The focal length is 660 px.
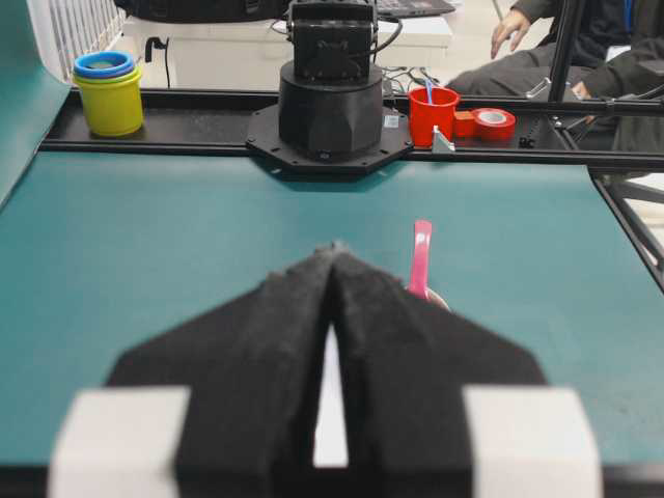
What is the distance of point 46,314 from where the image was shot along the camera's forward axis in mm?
571

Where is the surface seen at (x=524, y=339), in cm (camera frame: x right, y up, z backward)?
(17.4, -8.1, -56.1)

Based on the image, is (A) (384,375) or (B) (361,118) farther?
(B) (361,118)

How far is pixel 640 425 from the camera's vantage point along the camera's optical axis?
1.604 feet

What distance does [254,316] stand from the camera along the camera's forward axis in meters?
0.08

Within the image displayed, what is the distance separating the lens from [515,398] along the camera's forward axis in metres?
0.06

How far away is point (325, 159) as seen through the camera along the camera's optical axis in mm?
777

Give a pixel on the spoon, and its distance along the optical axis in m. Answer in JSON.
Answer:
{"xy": [420, 254], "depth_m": 0.523}

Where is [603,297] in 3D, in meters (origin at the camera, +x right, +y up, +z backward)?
(0.263, -0.049, -0.611)

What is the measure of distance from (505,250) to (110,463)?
643 mm

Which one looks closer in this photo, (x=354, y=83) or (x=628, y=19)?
(x=354, y=83)

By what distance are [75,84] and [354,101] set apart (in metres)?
0.38

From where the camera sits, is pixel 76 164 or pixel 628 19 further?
pixel 628 19

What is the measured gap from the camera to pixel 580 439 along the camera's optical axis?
0.199ft

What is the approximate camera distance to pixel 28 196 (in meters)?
0.73

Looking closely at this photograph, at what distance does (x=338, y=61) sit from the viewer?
0.75 metres

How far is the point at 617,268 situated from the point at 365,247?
248mm

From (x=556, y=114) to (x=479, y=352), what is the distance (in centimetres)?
97.6
